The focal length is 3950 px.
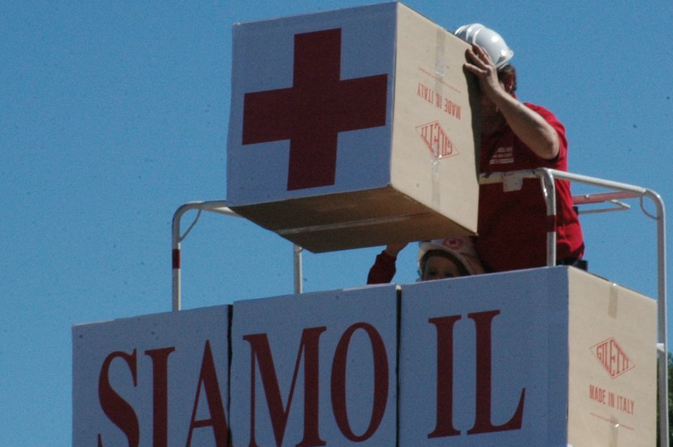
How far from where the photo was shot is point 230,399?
17743mm

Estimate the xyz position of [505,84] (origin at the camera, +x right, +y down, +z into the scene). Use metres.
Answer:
(0.82, -0.68, 19.22)

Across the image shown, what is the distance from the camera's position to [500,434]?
53.8ft

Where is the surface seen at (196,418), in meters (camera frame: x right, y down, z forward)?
(-0.63, 0.89, 17.92)

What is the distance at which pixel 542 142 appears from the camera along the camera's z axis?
59.3 ft

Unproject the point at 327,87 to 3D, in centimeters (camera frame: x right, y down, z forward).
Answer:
(-4, -61, 1759)

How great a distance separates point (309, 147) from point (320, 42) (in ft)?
1.64

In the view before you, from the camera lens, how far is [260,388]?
692 inches

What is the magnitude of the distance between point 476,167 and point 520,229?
50 centimetres

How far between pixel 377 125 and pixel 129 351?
6.49ft

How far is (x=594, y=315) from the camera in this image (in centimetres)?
1674

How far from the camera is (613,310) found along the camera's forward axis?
1707cm

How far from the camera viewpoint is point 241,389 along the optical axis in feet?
58.1

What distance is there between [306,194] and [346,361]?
0.78 m

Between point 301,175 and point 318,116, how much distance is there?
27 cm

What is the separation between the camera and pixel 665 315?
1827 cm

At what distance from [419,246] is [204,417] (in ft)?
6.13

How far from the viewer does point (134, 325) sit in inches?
726
